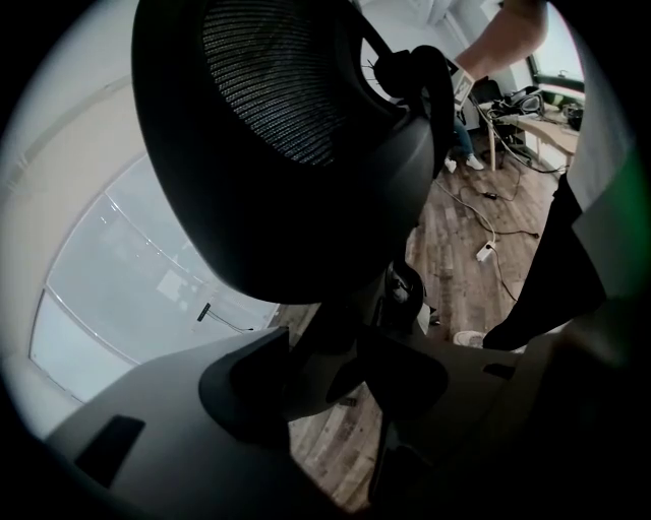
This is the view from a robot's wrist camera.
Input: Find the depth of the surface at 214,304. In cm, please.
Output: 137.4 cm
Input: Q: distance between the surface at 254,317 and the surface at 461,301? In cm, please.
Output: 199.5 cm
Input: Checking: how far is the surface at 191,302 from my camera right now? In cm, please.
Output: 121.8 cm
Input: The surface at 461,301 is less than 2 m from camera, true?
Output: Yes
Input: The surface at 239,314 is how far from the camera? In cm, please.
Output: 155.6 cm
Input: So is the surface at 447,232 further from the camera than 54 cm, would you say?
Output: Yes
